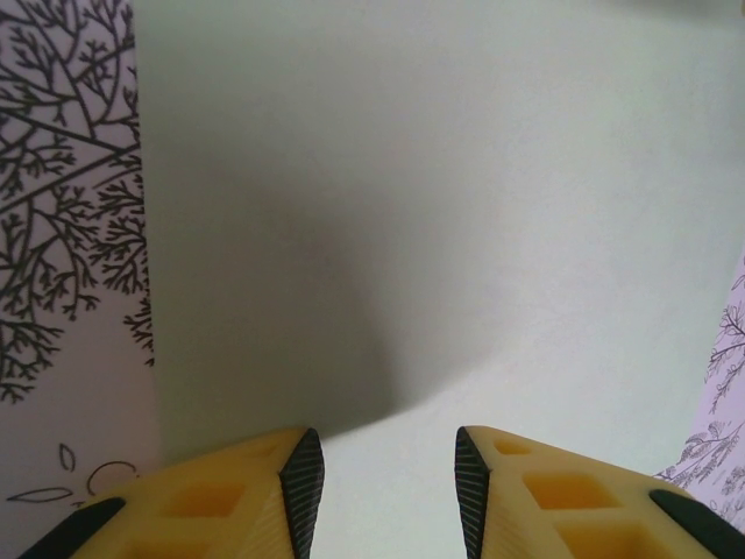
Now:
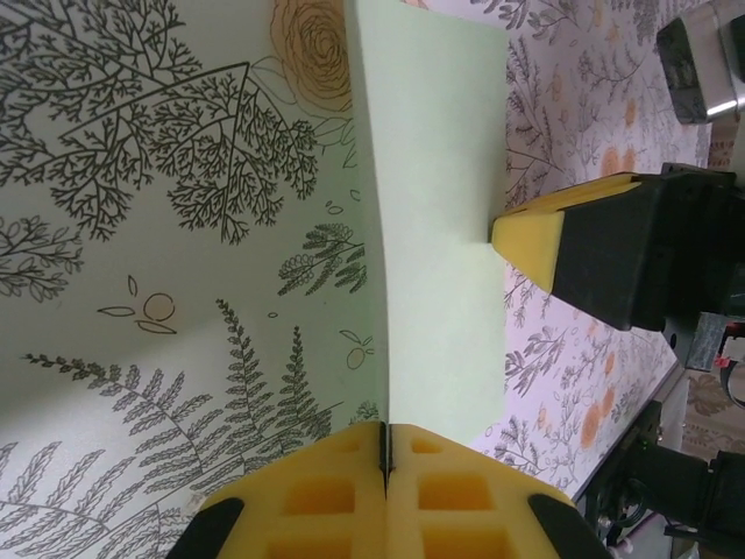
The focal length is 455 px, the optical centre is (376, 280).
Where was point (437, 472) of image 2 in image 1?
on the gripper
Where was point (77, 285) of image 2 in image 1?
out of view
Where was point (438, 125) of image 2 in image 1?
[596, 164]
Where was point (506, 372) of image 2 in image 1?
hidden
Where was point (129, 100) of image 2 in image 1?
[51, 182]
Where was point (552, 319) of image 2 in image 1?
[725, 412]
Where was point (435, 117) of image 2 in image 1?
[594, 152]
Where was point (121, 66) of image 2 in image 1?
[33, 126]
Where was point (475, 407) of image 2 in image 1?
hidden
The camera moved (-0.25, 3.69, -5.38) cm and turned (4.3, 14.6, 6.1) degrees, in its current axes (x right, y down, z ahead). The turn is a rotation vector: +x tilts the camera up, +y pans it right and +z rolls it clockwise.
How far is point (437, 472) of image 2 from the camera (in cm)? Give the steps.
Same point in image 1: it moves with the camera, so can't triangulate
Depth ~ 7.0 cm
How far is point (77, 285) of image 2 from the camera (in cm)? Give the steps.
Same point in image 1: out of view, so can't triangulate
Depth ~ 9.9 cm
